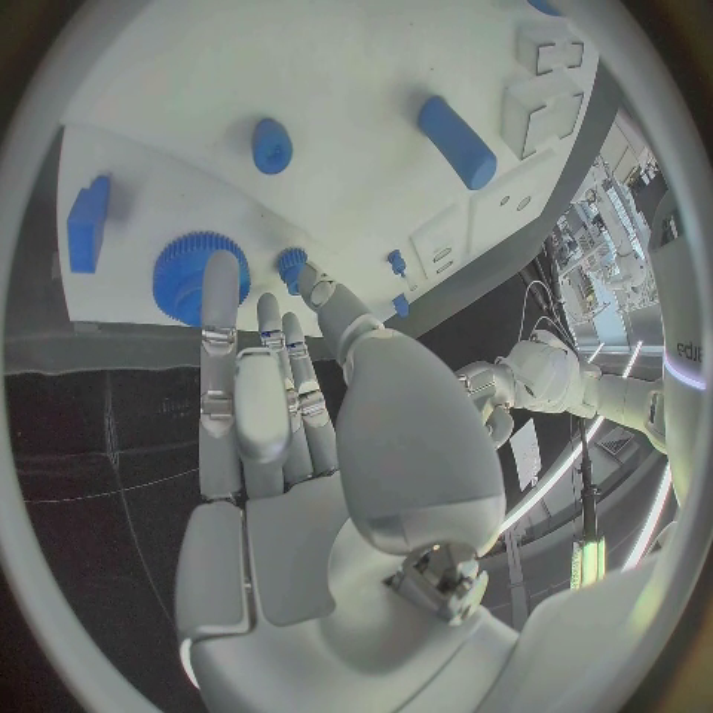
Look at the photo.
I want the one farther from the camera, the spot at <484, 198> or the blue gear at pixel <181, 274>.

The spot at <484, 198>.

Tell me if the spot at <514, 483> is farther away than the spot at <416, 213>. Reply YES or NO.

YES.

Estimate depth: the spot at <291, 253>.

Roughly 126 millimetres.

